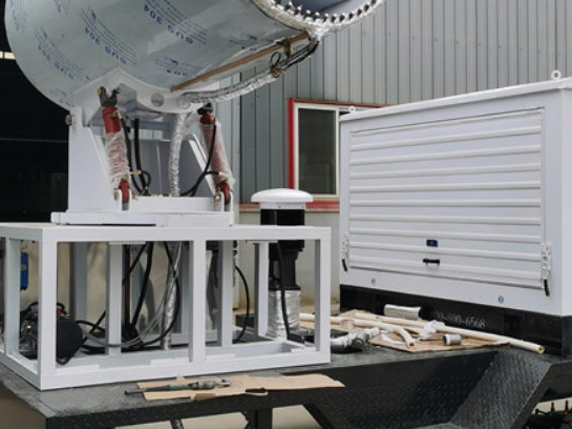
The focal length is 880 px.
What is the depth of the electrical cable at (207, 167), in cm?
435.6
